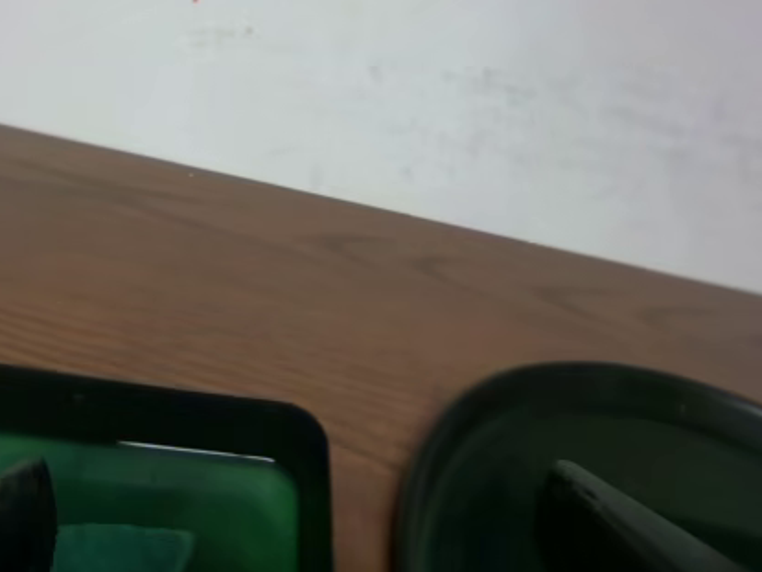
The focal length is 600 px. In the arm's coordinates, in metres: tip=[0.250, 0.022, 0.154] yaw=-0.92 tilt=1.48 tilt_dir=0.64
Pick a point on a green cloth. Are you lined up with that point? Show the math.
Green cloth: at (118, 563)
Where the gripper would land if lowered vertically: below the picture
Error right in the picture ≈ -0.043 m
Error up in the picture ≈ 0.078 m
Picture right, in the arm's axes = (cos(yaw), sin(yaw)) = (cos(-0.92), sin(-0.92)) = (0.606, -0.796)
Picture up, in the arm's axes = (-sin(yaw), cos(yaw)) = (0.796, 0.606)
Move = error right * picture right + error up * picture up = -0.043 * (0.606, -0.796) + 0.078 * (0.796, 0.606) = (0.036, 0.081) m
Target = tip + move = (0.250, 0.022) + (0.036, 0.081) = (0.286, 0.103) m
Length of the move = sqrt(0.036^2 + 0.081^2) = 0.089 m
Lined up (within 0.02 m)? 0.089 >= 0.02, so no
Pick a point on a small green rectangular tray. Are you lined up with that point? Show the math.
Small green rectangular tray: at (205, 464)
Where the gripper would land if lowered vertically: below the picture
Error right in the picture ≈ -0.017 m
Error up in the picture ≈ 0.148 m
Picture right, in the arm's axes = (cos(yaw), sin(yaw)) = (cos(-0.92), sin(-0.92)) = (0.606, -0.796)
Picture up, in the arm's axes = (-sin(yaw), cos(yaw)) = (0.796, 0.606)
Move = error right * picture right + error up * picture up = -0.017 * (0.606, -0.796) + 0.148 * (0.796, 0.606) = (0.108, 0.103) m
Target = tip + move = (0.250, 0.022) + (0.108, 0.103) = (0.358, 0.125) m
Length of the move = sqrt(0.108^2 + 0.103^2) = 0.149 m
Lined up (within 0.02 m)? 0.149 >= 0.02, so no
